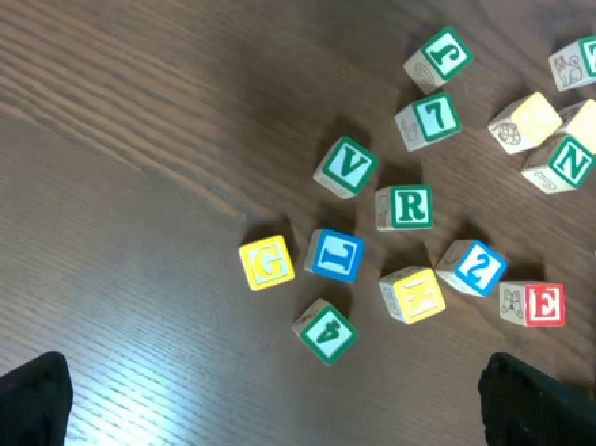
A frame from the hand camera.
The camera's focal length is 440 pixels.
As seen in the photo, which lies farther from the camera: point (505, 377) or point (421, 208)?
point (421, 208)

Please determine how far apart point (369, 48) and point (421, 208) are. (Unit: cm) Leave out the unit.
13.0

Let me know the depth of point (64, 96). (Unit: cm) Leave out the unit.
29.8

